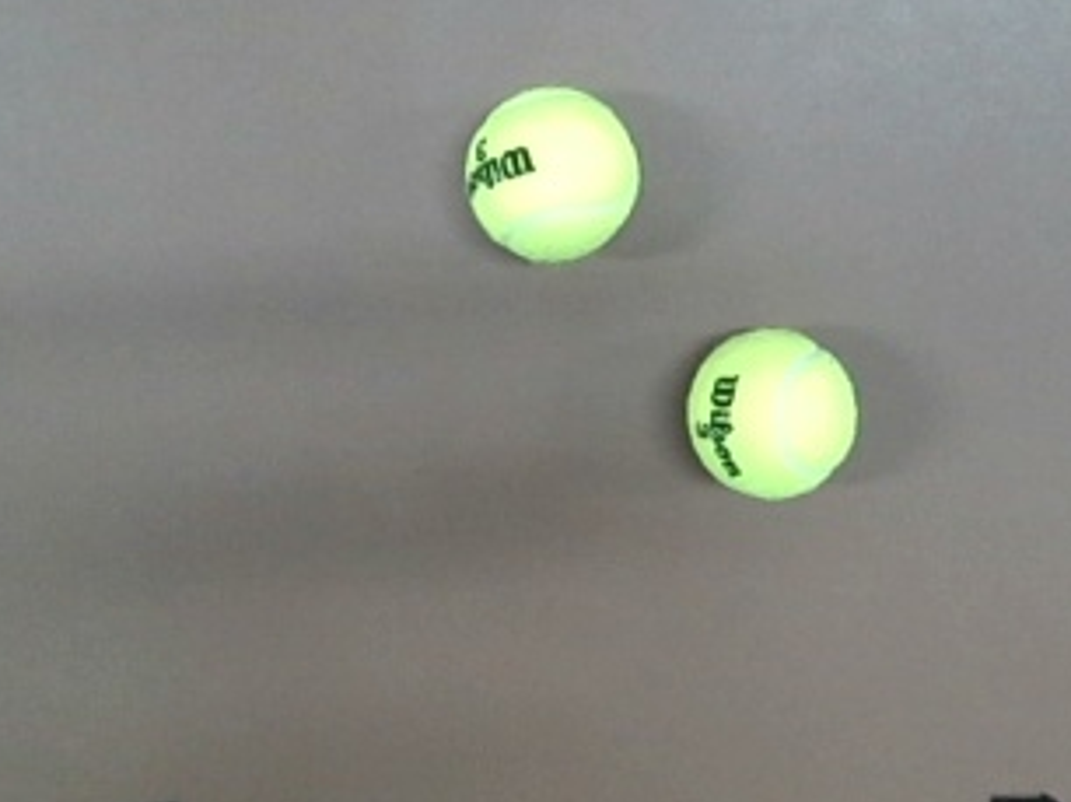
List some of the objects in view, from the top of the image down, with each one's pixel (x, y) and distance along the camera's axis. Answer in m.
- yellow tennis ball: [554, 173], 0.507 m
- yellow tennis ball: [771, 415], 0.523 m

